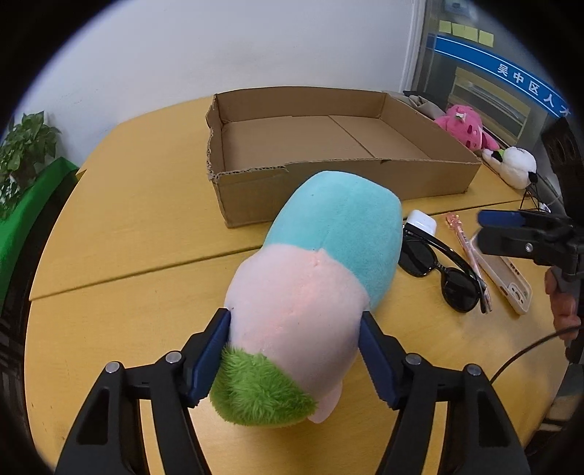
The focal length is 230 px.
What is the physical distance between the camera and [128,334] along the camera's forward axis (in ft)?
0.590

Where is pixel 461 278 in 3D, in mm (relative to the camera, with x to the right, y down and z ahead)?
(201, 32, 212)

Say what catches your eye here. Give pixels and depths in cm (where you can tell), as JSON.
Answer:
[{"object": "pink plush", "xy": [467, 128], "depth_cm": 45.2}, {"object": "sunglasses", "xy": [442, 270], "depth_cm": 22.3}, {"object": "white case", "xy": [422, 221], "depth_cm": 25.3}, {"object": "potted plant", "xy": [22, 154]}, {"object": "empty cardboard box", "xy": [341, 139], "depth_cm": 39.0}, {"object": "plush toy", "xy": [318, 278], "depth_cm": 11.2}]

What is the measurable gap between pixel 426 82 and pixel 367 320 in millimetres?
1292

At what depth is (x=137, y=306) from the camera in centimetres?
20.0

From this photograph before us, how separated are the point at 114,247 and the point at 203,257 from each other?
0.461 ft

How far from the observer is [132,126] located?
0.542 meters

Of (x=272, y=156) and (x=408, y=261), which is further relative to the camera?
(x=272, y=156)

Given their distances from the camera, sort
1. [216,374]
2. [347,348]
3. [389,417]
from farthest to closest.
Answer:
[389,417], [347,348], [216,374]

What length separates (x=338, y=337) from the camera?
102 mm

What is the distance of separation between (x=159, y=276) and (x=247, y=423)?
197 mm

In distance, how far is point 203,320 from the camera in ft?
0.658

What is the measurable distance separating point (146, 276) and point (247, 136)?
0.306 m

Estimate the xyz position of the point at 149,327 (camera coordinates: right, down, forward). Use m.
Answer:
(-0.149, 0.078, 0.189)

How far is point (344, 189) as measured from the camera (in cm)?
14.0

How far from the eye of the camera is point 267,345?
3.69 inches

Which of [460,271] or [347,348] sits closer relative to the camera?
[347,348]

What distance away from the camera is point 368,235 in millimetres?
132
